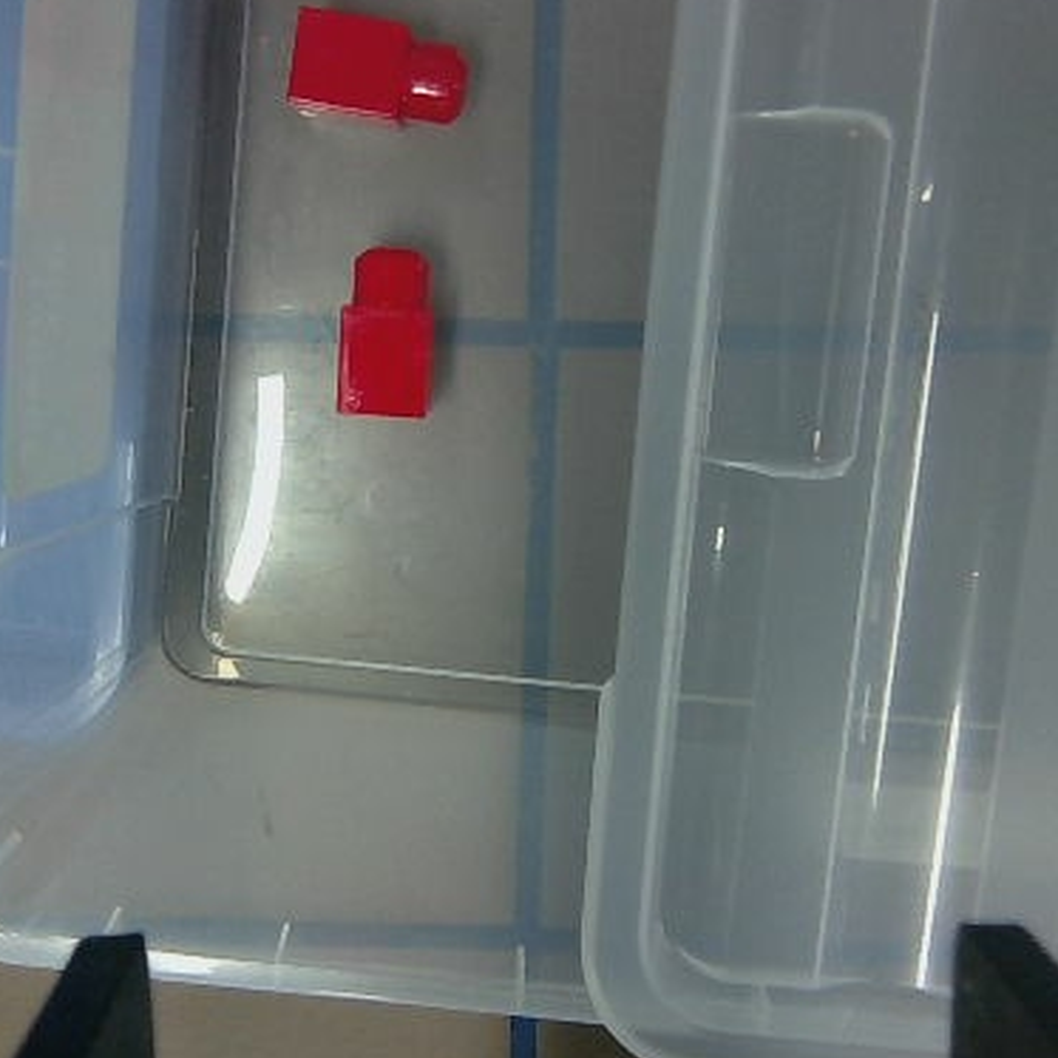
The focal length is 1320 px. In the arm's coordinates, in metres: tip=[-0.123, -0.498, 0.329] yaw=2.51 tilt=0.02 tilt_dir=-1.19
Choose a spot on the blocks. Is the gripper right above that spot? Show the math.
Blocks: pixel (384, 336)
Going straight down, the gripper lands at: (496, 550)
Offset right in the image ≈ -0.037 m
Offset up in the image ≈ 0.078 m
Image right, in the arm's axes = (cos(yaw), sin(yaw)) = (cos(2.51), sin(2.51)) = (-0.807, 0.590)
Image up, in the arm's axes = (-sin(yaw), cos(yaw)) = (-0.590, -0.807)
Move = offset right × image right + offset up × image up = -0.037 × (-0.807, 0.590) + 0.078 × (-0.590, -0.807) = (-0.016, -0.085) m
New position = tip + move = (-0.123, -0.498) + (-0.016, -0.085) = (-0.139, -0.583) m
Length of the move = √((-0.016)² + (-0.085)²) = 0.086 m
Lined up (within 0.02 m)? 0.086 ≥ 0.02, so no
